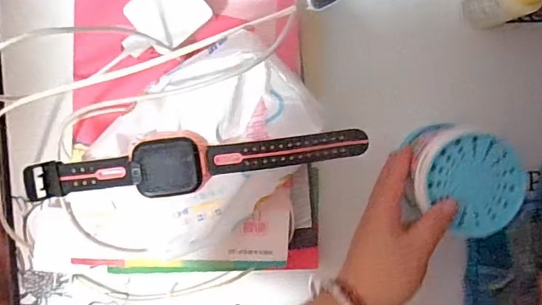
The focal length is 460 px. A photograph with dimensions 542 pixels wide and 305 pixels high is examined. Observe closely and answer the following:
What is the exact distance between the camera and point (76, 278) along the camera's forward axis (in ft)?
1.462

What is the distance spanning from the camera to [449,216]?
1.131 feet

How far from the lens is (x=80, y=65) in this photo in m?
0.367

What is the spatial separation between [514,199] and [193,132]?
25.9 centimetres

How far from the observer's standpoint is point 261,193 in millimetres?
334

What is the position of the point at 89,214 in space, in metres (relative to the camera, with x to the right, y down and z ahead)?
(-0.138, 0.047, 0.378)

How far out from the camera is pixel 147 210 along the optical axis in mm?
342

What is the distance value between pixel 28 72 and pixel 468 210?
0.398 meters

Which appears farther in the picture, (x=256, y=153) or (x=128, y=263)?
(x=128, y=263)

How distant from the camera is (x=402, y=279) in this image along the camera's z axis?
332 millimetres

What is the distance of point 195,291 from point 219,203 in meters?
0.153

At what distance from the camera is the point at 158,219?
341mm

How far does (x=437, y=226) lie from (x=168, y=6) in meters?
0.261

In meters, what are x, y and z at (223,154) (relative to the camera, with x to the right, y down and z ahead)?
(-0.031, 0.001, 0.323)

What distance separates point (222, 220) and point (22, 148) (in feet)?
0.715

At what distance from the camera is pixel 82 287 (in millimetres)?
449

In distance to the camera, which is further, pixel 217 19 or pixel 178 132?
pixel 217 19

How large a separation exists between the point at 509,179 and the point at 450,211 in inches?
2.36

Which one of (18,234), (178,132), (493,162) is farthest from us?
(18,234)

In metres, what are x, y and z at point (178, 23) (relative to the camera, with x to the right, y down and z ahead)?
(-0.066, -0.096, 0.343)

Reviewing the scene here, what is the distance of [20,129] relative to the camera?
0.433 metres

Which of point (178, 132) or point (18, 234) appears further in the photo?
point (18, 234)

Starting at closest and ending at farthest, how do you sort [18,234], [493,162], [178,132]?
[178,132], [493,162], [18,234]
